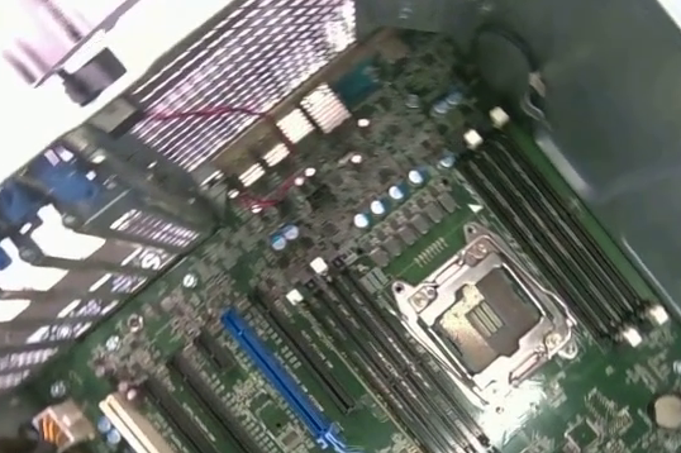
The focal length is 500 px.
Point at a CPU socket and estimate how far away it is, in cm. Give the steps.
Pixel: (482, 315)
Opposite edges: (439, 268), (536, 367)
Span in pixels = √((536 − 439)² + (367 − 268)²) = 139 px
Actual span ≈ 8.3 cm
Depth = focal length × actual span / span in pixels = 500 × 8.3 / 139 = 29.9 cm
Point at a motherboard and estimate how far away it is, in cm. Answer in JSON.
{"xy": [404, 294], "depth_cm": 29.9}
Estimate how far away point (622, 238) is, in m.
0.30
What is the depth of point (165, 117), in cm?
19.1
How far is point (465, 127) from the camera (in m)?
0.30
